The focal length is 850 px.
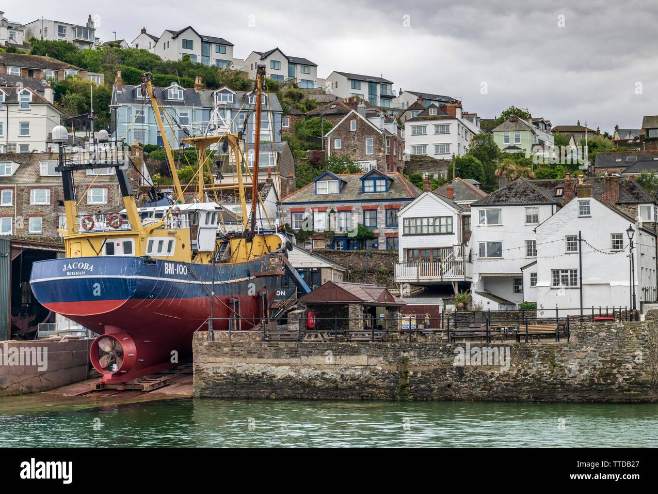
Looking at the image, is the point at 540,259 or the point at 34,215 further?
the point at 34,215

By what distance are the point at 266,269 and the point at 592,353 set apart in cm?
2288

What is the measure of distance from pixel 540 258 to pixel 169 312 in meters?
22.3

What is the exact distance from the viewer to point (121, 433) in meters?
27.3

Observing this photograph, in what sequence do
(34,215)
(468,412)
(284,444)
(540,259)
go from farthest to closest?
(34,215), (540,259), (468,412), (284,444)

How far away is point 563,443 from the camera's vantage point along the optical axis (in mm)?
24338

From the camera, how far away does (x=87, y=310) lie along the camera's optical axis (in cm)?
3798

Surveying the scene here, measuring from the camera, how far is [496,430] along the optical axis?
26636 millimetres

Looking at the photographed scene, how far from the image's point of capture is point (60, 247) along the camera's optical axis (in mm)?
50515

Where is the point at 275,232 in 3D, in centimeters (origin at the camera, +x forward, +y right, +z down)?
(5463, -346, -95)

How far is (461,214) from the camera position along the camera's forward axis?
192 feet

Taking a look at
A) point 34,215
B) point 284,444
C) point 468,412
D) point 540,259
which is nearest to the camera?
point 284,444

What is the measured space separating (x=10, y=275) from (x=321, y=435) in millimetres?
24599

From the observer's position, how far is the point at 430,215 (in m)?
58.9

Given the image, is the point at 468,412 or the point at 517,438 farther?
the point at 468,412

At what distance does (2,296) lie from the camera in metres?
43.2

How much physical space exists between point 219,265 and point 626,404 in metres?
21.8

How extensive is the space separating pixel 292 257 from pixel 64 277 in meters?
25.1

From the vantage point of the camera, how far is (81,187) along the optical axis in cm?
7127

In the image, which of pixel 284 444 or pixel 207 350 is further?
pixel 207 350

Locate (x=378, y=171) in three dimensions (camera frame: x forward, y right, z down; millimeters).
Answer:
(68121, 3945, -6083)

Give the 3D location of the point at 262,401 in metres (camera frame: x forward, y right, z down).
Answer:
(34.44, -2.69, 6.27)

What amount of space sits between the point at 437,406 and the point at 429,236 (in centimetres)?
2765
